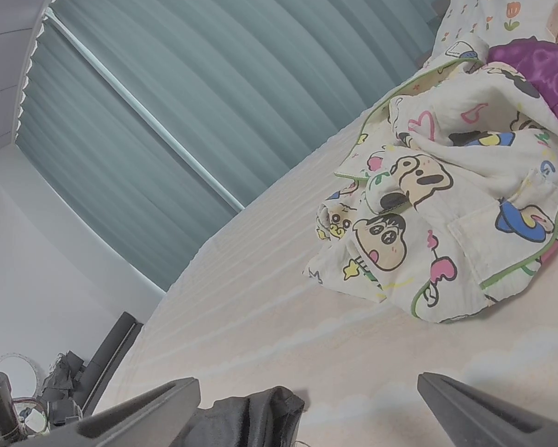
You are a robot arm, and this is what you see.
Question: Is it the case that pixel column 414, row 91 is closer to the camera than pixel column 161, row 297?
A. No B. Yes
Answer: B. Yes

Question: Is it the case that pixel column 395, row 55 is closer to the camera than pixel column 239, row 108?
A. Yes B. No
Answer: A. Yes

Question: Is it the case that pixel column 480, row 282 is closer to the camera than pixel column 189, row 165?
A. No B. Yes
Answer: B. Yes

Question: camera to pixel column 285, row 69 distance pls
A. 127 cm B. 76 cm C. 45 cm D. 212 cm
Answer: A. 127 cm

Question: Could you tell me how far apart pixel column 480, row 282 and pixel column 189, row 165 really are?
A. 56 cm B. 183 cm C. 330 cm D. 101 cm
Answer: B. 183 cm

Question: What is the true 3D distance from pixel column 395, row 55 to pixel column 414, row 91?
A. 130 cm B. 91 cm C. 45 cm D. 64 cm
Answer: A. 130 cm

